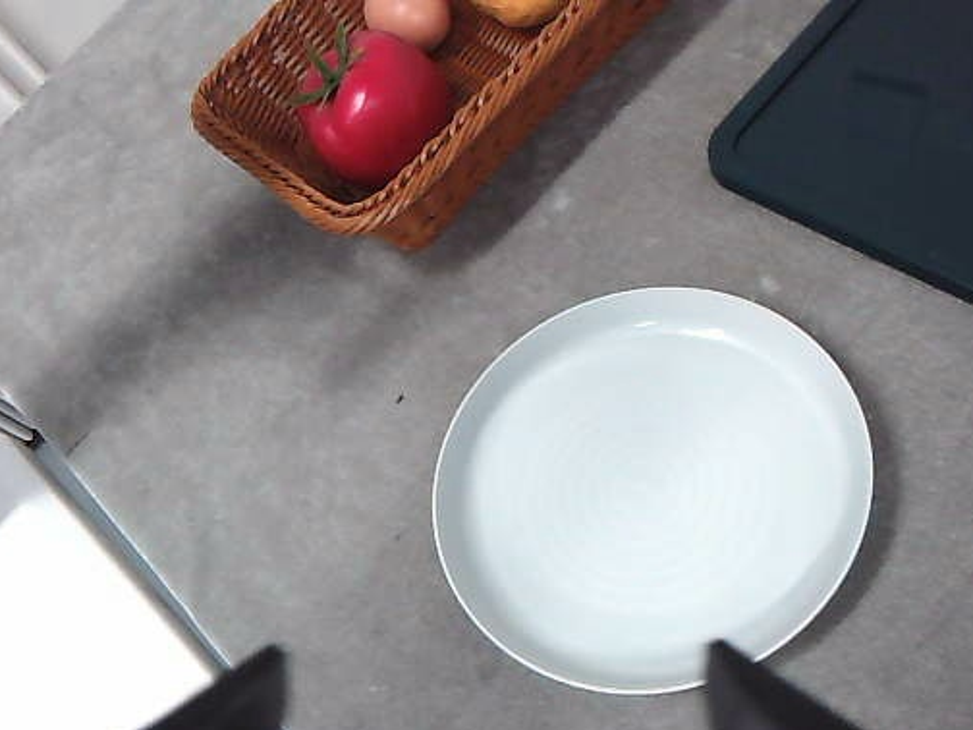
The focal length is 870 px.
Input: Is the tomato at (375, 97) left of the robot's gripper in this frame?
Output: Yes.
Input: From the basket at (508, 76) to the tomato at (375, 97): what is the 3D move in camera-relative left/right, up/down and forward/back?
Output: 0.068 m to the left, 0.003 m down, 0.018 m forward.
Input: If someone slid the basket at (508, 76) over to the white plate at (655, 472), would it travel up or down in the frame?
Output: Down.
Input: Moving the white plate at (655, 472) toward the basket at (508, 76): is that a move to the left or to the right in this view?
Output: Left.
